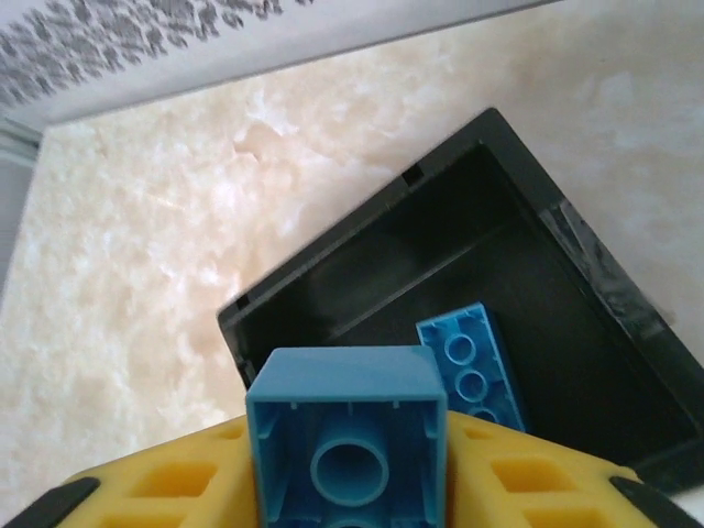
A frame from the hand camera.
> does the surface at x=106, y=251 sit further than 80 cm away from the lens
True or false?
false
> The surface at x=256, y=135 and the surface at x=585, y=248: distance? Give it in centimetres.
25.9 cm
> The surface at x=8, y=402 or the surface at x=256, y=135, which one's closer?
the surface at x=256, y=135
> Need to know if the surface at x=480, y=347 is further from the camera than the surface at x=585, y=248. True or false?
true
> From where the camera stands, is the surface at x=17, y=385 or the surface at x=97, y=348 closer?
the surface at x=97, y=348
